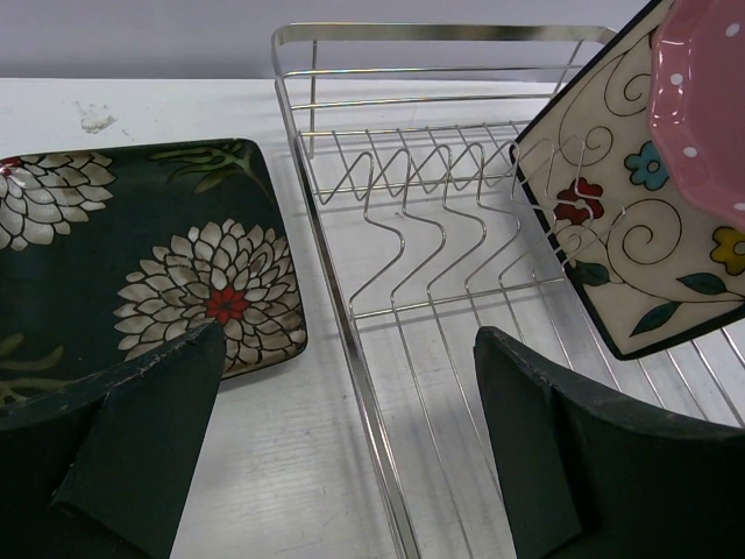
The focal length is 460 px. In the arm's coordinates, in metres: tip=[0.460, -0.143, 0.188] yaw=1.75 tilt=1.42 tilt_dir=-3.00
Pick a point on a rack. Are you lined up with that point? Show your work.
Rack: at (448, 235)
Where the gripper would land if lowered straight down: (300, 442)
Gap right in the picture ≈ 0.115 m
Gap up in the picture ≈ 0.174 m
Picture right, in the arm's axes = (cos(yaw), sin(yaw)) = (cos(1.75), sin(1.75)) = (-0.178, 0.984)
Picture up, in the arm's axes = (-sin(yaw), cos(yaw)) = (-0.984, -0.178)
Move = gap right × picture right + gap up × picture up = 0.115 × (-0.178, 0.984) + 0.174 × (-0.984, -0.178) = (-0.192, 0.082) m
Goal = tip + move = (0.460, -0.143) + (-0.192, 0.082) = (0.268, -0.061) m
Distance to move = √((-0.192)² + 0.082²) = 0.209 m
Lined up (within 0.02 m)? 0.209 ≥ 0.02, so no
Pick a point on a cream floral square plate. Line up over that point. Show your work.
Cream floral square plate: at (653, 267)
Where the gripper would land if lowered straight down: (300, 442)
Gap right in the picture ≈ 0.229 m
Gap up in the picture ≈ 0.109 m
Picture right, in the arm's axes = (cos(yaw), sin(yaw)) = (cos(1.75), sin(1.75)) = (-0.178, 0.984)
Picture up, in the arm's axes = (-sin(yaw), cos(yaw)) = (-0.984, -0.178)
Move = gap right × picture right + gap up × picture up = 0.229 × (-0.178, 0.984) + 0.109 × (-0.984, -0.178) = (-0.148, 0.206) m
Goal = tip + move = (0.460, -0.143) + (-0.148, 0.206) = (0.312, 0.063) m
Distance to move = √((-0.148)² + 0.206²) = 0.254 m
Lined up to begin with (within 0.02 m)? 0.254 ≥ 0.02, so no
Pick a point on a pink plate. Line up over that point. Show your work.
Pink plate: at (696, 96)
Where the gripper would land if lowered straight down: (300, 442)
Gap right in the picture ≈ 0.204 m
Gap up in the picture ≈ 0.169 m
Picture right, in the arm's axes = (cos(yaw), sin(yaw)) = (cos(1.75), sin(1.75)) = (-0.178, 0.984)
Picture up, in the arm's axes = (-sin(yaw), cos(yaw)) = (-0.984, -0.178)
Move = gap right × picture right + gap up × picture up = 0.204 × (-0.178, 0.984) + 0.169 × (-0.984, -0.178) = (-0.203, 0.171) m
Goal = tip + move = (0.460, -0.143) + (-0.203, 0.171) = (0.257, 0.028) m
Distance to move = √((-0.203)² + 0.171²) = 0.265 m
Lined up to begin with (within 0.02 m)? 0.265 ≥ 0.02, so no
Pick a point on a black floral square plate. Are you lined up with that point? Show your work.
Black floral square plate: at (133, 247)
Where the gripper would land if lowered straight down: (300, 442)
Gap right in the picture ≈ -0.130 m
Gap up in the picture ≈ 0.127 m
Picture right, in the arm's axes = (cos(yaw), sin(yaw)) = (cos(1.75), sin(1.75)) = (-0.178, 0.984)
Picture up, in the arm's axes = (-sin(yaw), cos(yaw)) = (-0.984, -0.178)
Move = gap right × picture right + gap up × picture up = -0.130 × (-0.178, 0.984) + 0.127 × (-0.984, -0.178) = (-0.102, -0.151) m
Goal = tip + move = (0.460, -0.143) + (-0.102, -0.151) = (0.358, -0.294) m
Distance to move = √((-0.102)² + (-0.151)²) = 0.182 m
Lined up (within 0.02 m)? 0.182 ≥ 0.02, so no
